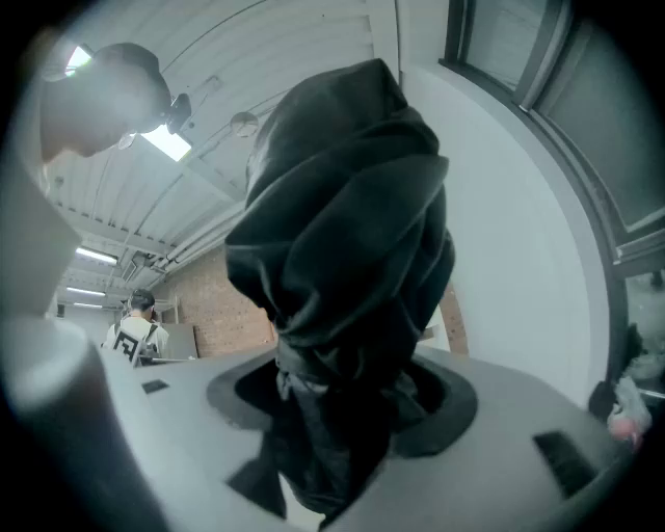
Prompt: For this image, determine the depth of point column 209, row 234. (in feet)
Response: Roughly 5.8 ft.

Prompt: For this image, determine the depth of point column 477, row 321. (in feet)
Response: Roughly 3.0 ft.

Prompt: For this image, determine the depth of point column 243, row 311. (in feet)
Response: Roughly 5.6 ft.

